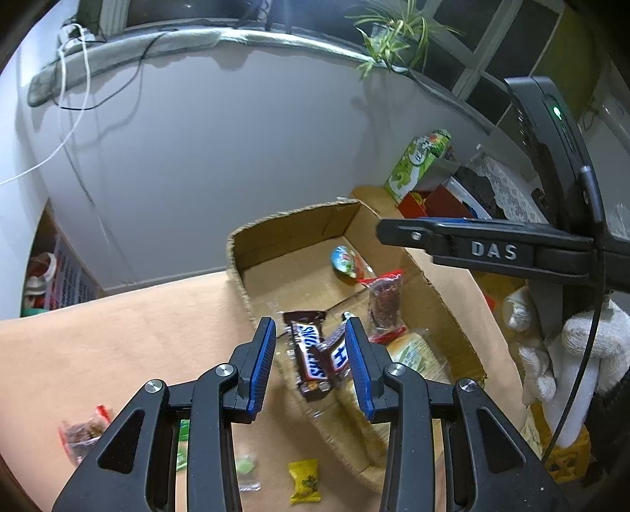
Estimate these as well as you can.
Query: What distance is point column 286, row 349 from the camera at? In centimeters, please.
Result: 21.1
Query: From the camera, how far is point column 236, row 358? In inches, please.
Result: 3.4
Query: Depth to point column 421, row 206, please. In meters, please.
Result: 0.744
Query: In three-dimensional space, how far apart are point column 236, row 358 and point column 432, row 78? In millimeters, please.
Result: 2000
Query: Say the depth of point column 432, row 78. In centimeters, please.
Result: 122.0
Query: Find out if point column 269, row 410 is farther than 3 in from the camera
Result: yes
